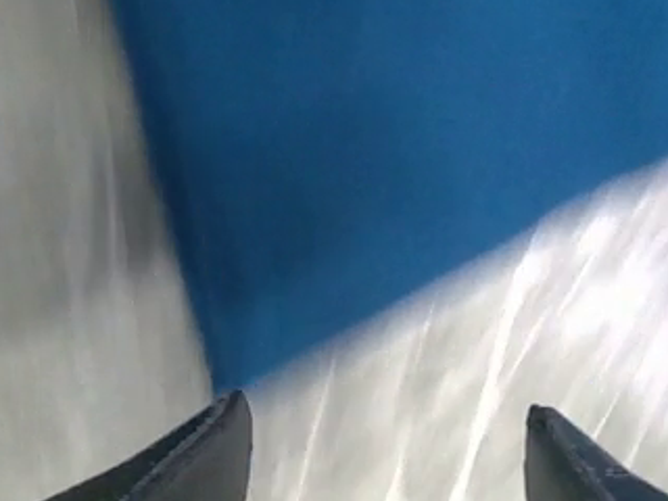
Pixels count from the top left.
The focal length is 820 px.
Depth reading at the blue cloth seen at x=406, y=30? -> 205 mm
